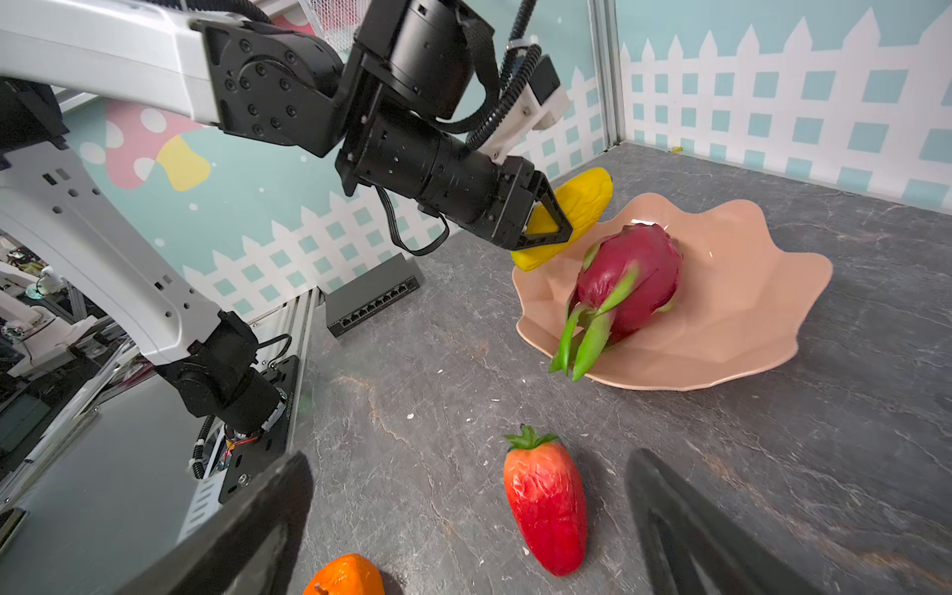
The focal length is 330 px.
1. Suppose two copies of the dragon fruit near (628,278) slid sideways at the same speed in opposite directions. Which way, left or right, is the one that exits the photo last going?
Left.
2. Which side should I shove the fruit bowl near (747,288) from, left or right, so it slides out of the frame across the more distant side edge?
Right.
